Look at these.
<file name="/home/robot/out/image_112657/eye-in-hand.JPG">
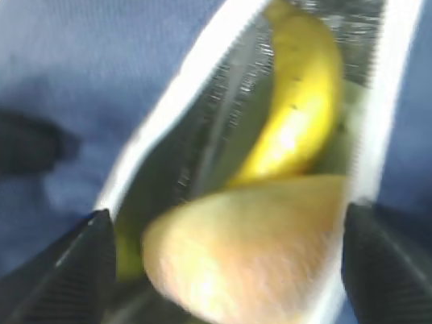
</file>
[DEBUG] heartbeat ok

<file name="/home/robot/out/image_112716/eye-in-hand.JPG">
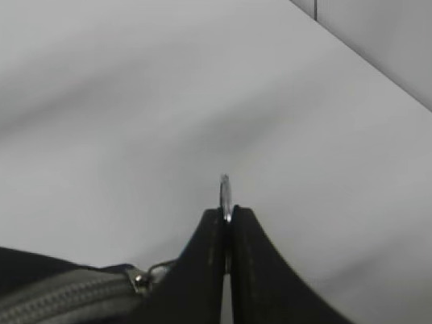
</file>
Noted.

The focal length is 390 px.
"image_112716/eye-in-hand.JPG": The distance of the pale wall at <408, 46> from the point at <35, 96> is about 15 inches.
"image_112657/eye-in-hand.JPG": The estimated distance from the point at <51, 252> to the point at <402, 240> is 3 inches.
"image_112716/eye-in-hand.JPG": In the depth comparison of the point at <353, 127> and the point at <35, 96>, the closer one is the point at <353, 127>.
